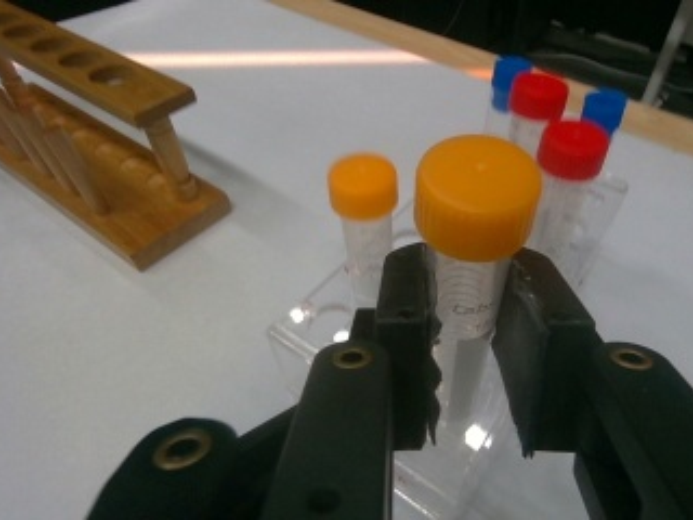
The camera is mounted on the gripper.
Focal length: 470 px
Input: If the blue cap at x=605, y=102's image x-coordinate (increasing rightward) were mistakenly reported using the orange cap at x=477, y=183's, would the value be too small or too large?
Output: Too small
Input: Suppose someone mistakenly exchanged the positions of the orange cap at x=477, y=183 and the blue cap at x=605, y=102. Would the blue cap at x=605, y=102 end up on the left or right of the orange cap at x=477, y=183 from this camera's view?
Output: Left
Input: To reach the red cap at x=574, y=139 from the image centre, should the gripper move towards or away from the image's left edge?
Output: Away from
